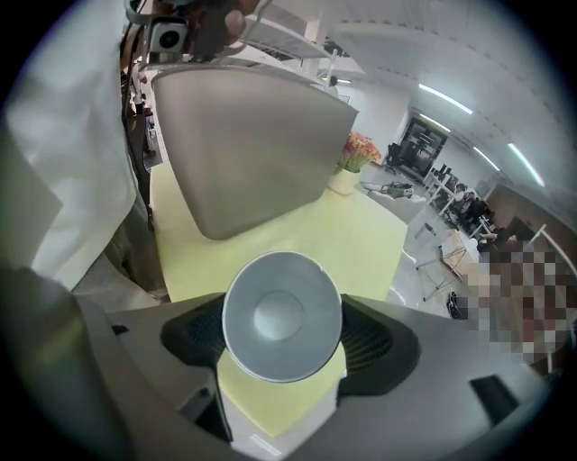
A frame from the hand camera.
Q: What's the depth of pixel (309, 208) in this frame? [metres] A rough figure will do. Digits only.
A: 0.35
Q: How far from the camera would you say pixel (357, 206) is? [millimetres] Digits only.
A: 394
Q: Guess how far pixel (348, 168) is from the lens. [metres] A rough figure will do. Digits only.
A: 0.39
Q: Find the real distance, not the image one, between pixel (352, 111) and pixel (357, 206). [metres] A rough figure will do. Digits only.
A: 0.27
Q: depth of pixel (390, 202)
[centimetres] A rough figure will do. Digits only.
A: 150
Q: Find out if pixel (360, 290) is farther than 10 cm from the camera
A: yep
